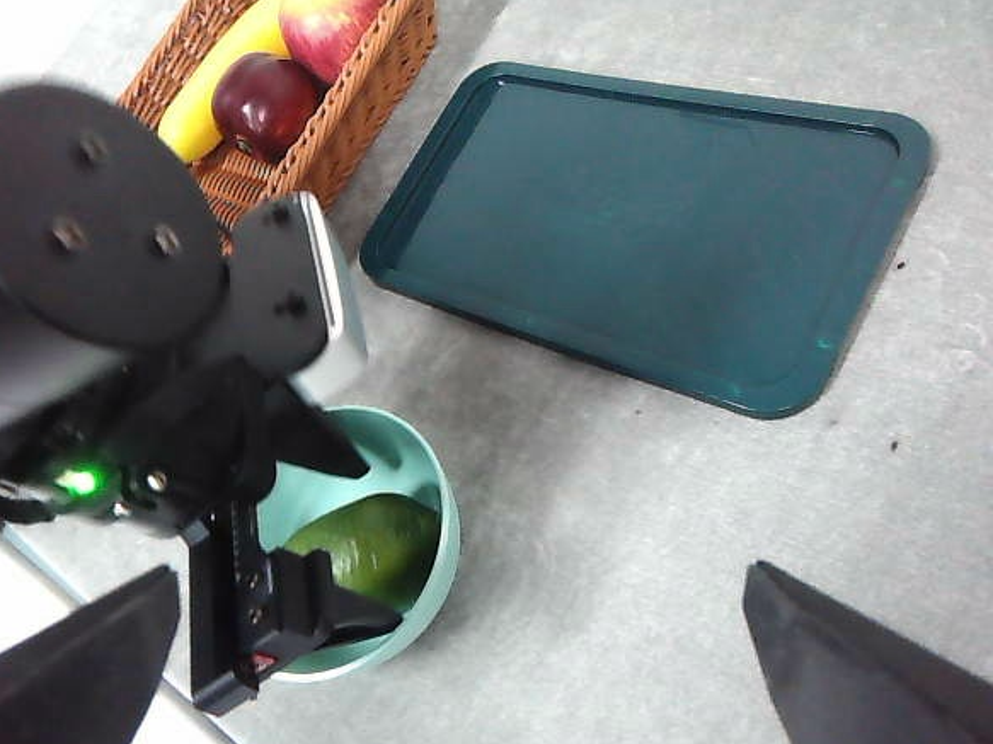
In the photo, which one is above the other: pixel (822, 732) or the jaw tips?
the jaw tips
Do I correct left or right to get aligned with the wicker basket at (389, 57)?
left
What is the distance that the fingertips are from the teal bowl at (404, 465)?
about 24.0 centimeters
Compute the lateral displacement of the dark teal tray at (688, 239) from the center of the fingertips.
right: 11.2 centimeters
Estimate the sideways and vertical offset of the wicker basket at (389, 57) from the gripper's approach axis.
left: 4.4 centimeters and up: 9.9 centimeters
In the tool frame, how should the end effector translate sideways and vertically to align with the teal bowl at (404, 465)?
left: 2.7 centimeters and down: 8.6 centimeters
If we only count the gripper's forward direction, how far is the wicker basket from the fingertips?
about 41.6 centimeters
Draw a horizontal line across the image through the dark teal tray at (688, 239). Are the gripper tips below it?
yes
